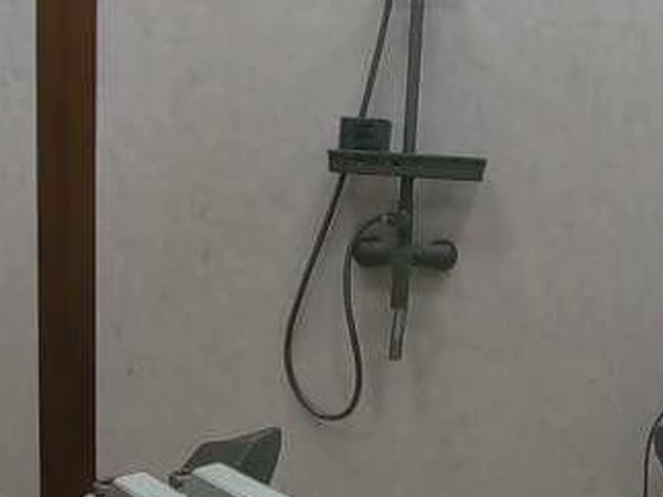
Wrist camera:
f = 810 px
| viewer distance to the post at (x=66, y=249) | 0.78 meters |
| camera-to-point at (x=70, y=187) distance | 0.77 meters |
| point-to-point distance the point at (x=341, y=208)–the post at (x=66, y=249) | 0.83 meters |
